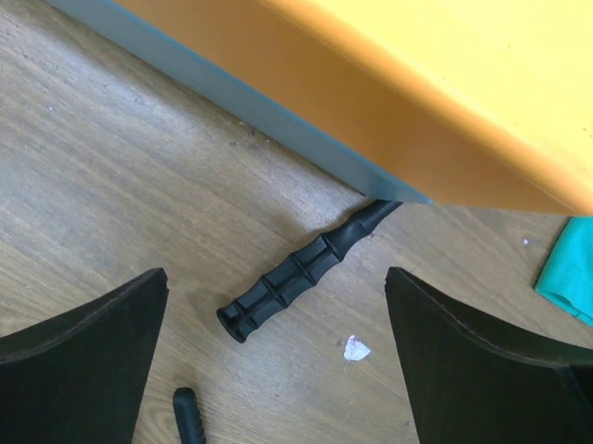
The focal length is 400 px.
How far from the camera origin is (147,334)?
0.424ft

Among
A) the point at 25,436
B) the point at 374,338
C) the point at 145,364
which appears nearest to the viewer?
the point at 25,436

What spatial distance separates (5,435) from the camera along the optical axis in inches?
2.60

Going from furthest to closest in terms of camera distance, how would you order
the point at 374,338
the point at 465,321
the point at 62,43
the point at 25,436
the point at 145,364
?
the point at 374,338, the point at 62,43, the point at 145,364, the point at 465,321, the point at 25,436

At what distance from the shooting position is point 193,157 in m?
0.213

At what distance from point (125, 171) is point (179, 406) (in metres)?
0.128

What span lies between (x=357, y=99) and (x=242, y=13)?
3.1 cm

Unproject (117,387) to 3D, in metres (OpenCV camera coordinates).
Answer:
(-0.049, 0.046, 0.106)

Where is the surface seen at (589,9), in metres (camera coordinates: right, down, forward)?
(0.060, -0.044, 0.081)

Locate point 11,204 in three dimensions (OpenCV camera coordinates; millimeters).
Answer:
(-149, -9, 201)

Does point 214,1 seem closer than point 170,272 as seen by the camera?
Yes

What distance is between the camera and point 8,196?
201 mm

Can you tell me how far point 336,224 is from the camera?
0.748 feet

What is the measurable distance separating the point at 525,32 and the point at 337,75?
0.125 ft

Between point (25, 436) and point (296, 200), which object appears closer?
point (25, 436)

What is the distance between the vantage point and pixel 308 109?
0.403 ft

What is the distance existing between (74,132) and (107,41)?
50 mm

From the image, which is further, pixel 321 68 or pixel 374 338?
pixel 374 338

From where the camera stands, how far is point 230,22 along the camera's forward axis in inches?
3.59

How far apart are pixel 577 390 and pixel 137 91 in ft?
0.710

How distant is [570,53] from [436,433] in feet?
0.301

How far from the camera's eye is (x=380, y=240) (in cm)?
23.3

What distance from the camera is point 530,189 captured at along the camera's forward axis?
82 millimetres
